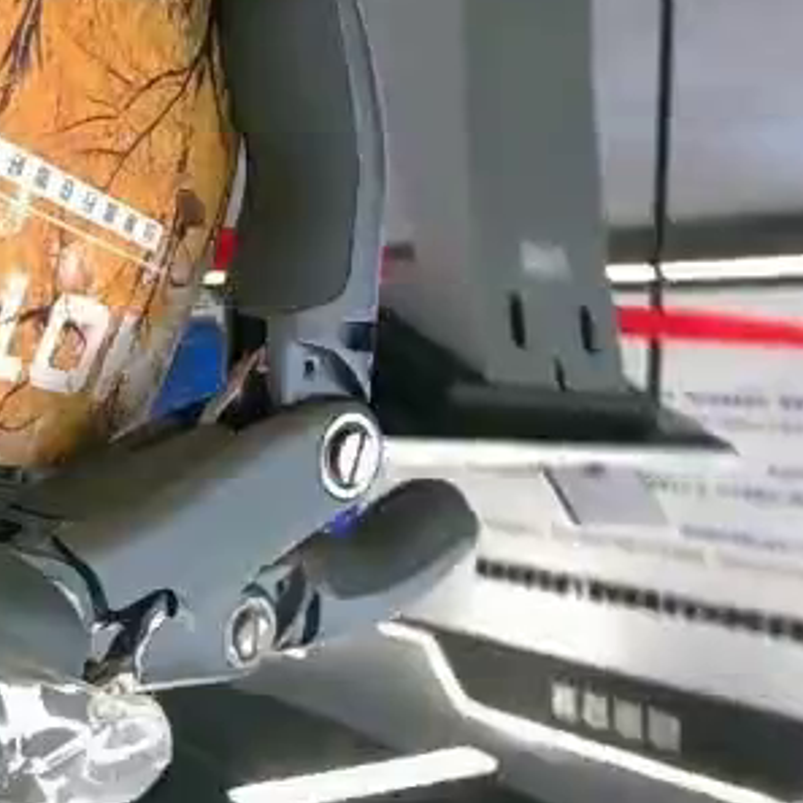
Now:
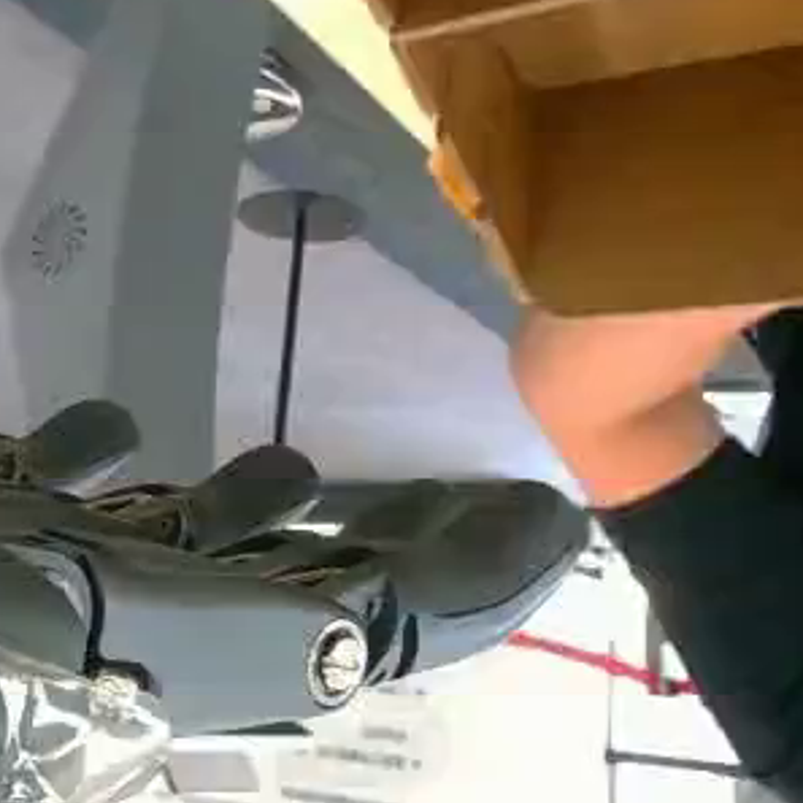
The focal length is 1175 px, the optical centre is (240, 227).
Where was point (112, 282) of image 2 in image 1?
out of view
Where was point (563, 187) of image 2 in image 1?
out of view
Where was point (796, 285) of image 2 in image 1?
out of view
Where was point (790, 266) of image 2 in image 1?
out of view
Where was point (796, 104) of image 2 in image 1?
out of view
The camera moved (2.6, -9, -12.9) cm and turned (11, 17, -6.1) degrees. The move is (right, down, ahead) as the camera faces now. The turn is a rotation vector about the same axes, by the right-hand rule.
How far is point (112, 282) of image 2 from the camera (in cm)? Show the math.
Match in image 1: out of view, so can't triangulate
Depth by eye ≈ 132.6 cm
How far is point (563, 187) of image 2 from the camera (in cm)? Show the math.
Match in image 1: out of view, so can't triangulate
Depth by eye ≈ 29.0 cm
